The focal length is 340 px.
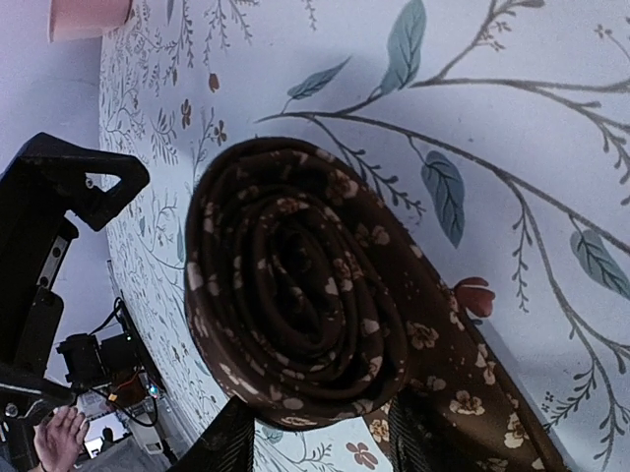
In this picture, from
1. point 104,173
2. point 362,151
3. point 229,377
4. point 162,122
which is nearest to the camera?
point 229,377

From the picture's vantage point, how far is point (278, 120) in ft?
0.383

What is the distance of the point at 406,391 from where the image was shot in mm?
87

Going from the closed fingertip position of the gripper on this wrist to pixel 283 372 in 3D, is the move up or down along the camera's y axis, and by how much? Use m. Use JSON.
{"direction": "up", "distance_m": 0.022}

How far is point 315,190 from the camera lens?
0.092 meters

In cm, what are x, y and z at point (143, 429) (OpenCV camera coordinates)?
(-46.4, 52.5, 71.3)

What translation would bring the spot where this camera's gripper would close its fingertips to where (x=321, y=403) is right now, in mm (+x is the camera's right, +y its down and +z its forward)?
(0, -14, -24)

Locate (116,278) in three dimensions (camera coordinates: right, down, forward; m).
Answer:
(-0.381, 0.087, 0.561)

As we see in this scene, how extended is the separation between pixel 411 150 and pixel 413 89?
0.016m

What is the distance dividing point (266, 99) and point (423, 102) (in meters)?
0.066

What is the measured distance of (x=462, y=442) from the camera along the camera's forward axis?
7.7 cm

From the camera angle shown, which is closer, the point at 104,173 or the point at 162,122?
the point at 104,173

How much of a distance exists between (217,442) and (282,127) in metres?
0.101

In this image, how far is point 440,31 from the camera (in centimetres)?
6.7

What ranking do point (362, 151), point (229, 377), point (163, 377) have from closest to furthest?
point (229, 377) → point (362, 151) → point (163, 377)

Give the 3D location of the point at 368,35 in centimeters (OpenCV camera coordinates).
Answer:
(1.5, -5.5, 8.1)

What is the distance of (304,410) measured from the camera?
6.7 centimetres

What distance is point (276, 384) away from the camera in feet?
0.220

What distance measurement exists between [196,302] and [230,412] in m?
0.033

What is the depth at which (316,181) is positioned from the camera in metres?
0.091

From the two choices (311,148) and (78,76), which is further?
(78,76)

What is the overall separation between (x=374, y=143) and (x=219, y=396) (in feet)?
0.790

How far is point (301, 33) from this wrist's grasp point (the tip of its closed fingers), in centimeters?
12.0

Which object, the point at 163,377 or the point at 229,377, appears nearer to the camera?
the point at 229,377

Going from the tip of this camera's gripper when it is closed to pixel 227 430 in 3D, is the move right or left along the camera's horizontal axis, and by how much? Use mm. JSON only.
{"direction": "left", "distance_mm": 23}

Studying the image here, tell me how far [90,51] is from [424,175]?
0.609m

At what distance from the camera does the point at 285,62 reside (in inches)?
4.24
